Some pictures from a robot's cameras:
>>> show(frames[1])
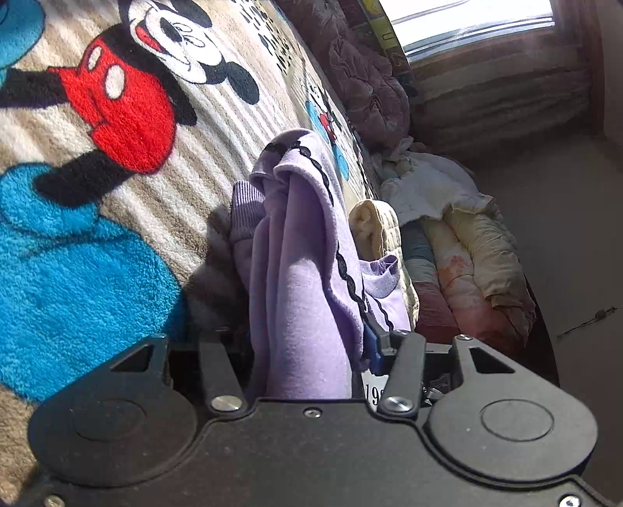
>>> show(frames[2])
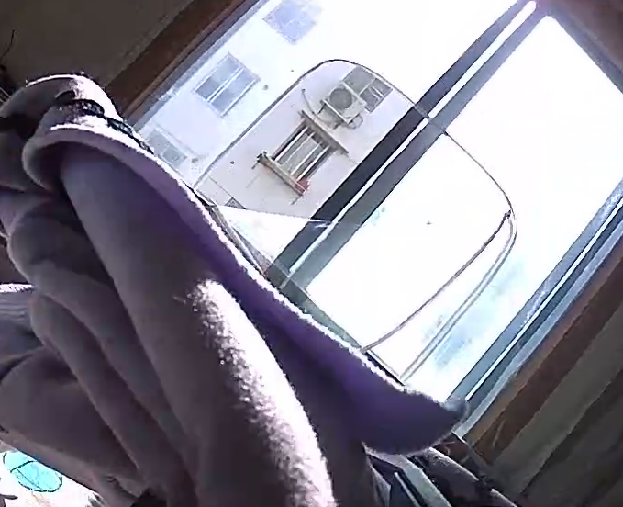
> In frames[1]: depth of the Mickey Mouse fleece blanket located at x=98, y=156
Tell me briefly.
Roughly 0.096 m.
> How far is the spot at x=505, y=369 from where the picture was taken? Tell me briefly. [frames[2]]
Looks like 1.923 m.
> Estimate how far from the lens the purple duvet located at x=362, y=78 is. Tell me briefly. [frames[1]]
It's about 1.160 m away.
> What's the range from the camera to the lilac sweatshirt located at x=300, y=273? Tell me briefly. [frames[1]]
The depth is 0.113 m.
